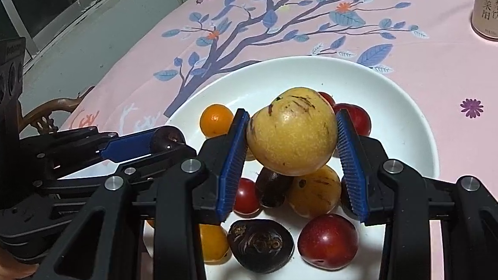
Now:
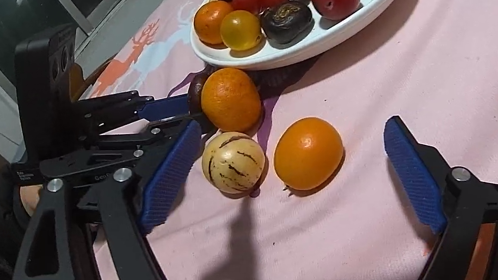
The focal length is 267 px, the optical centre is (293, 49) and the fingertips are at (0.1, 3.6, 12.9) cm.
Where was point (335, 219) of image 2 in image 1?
out of view
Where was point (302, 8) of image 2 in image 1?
[282, 243]
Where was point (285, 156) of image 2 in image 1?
out of view
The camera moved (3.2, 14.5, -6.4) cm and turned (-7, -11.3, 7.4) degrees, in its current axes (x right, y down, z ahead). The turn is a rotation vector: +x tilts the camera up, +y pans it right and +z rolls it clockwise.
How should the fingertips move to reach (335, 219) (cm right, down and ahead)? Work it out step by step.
Match in image 1: out of view, so can't triangulate
Depth by eye ≈ 11.6 cm
Right of the camera ≈ 2.2 cm
Down from the camera ≈ 8.8 cm
Offset = (right, down, depth) - fingertips = (2.2, 8.8, 11.6) - (0.1, 3.6, 12.9) = (2.1, 5.2, -1.3) cm
Is that point where the fingertips would close? no
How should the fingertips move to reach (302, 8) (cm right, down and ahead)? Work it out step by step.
Match in image 1: (282, 243)
Lens distortion: too large to triangulate
Depth by eye ≈ 22.2 cm
Right of the camera = (x - centre x) × depth / focal length = (302 - 293) × 22.2 / 267 = 0.7 cm
Down from the camera = (y - centre y) × depth / focal length = (8 - 49) × 22.2 / 267 = -3.4 cm
Offset = (right, down, depth) - fingertips = (0.7, -3.4, 22.2) - (0.1, 3.6, 12.9) = (0.6, -7.0, 9.3) cm
Is that point where the fingertips would close? no
